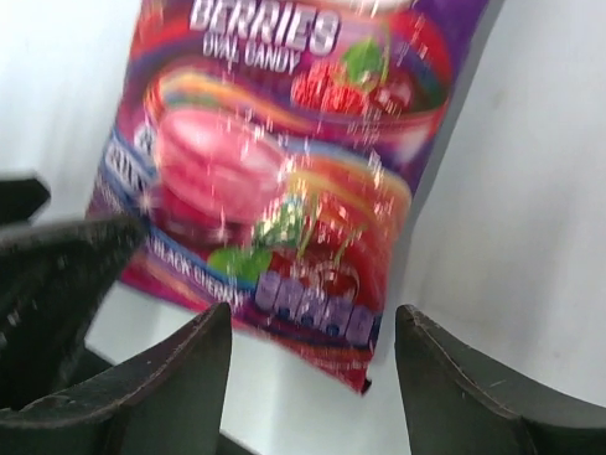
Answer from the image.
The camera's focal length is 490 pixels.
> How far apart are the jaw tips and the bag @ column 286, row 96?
about 2.7 inches
